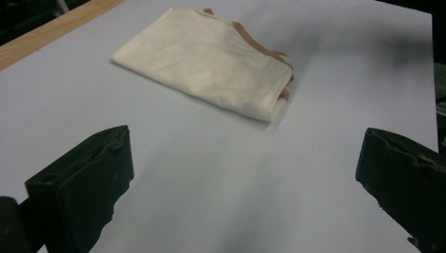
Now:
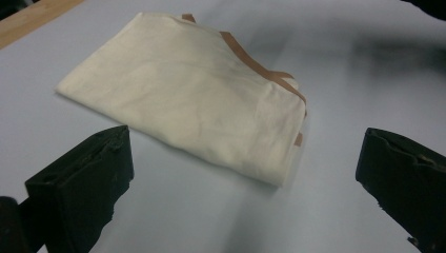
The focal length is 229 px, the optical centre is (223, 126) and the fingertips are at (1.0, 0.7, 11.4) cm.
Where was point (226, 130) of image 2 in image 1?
[233, 86]
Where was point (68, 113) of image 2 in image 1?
[119, 75]
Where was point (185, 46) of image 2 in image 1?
[205, 32]
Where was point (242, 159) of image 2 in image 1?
[243, 102]
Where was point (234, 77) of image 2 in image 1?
[241, 53]
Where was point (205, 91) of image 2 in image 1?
[219, 61]
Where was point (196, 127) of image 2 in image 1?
[211, 84]
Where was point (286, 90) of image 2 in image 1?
[279, 61]
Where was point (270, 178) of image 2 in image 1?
[262, 115]
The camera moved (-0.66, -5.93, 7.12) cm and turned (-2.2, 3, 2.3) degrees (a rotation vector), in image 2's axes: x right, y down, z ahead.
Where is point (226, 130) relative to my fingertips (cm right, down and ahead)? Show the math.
Same point in image 1: (233, 86)
Lens distortion: small
Without the rotation = (233, 86) rotated by (2.2, -3, -2.3) degrees = (219, 77)
Parallax in y = 77 - 130 = -53 px
Pixels from centre = 77 - 126 = -49 px
Depth = (focal length * move down - pixels from centre * move ahead) / parallax = (229 * (-5.93) - (-49) * 7.12) / (-53) = (-1357.97 - (-348.88)) / (-53) = -1009.09 / (-53) = 19.0 cm
Right of the camera = (x - centre x) * depth / focal length = (226 - 223) * 19.0 / 229 = 0.2 cm
Down from the camera = (y - centre y) * depth / focal length = (130 - 126) * 19.0 / 229 = 0.3 cm
Offset = (right, down, depth) - fingertips = (0.2, 0.3, 19.0) - (1.0, 0.7, 11.4) = (-0.8, -0.4, 7.6) cm
Between the fingers? no
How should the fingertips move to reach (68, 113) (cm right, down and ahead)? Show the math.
Same point in image 1: (119, 75)
Lens distortion: small
Without the rotation = (119, 75) rotated by (2.2, -3, -2.3) degrees = (101, 69)
Parallax in y = 69 - 113 = -44 px
Pixels from centre = 69 - 126 = -57 px
Depth = (focal length * move down - pixels from centre * move ahead) / parallax = (229 * (-5.93) - (-57) * 7.12) / (-44) = (-1357.97 - (-405.84)) / (-44) = -952.13 / (-44) = 21.6 cm
Right of the camera = (x - centre x) * depth / focal length = (68 - 223) * 21.6 / 229 = -14.6 cm
Down from the camera = (y - centre y) * depth / focal length = (113 - 126) * 21.6 / 229 = -1.2 cm
Offset = (right, down, depth) - fingertips = (-14.6, -1.2, 21.6) - (1.0, 0.7, 11.4) = (-15.6, -1.9, 10.2) cm
Between the fingers? no
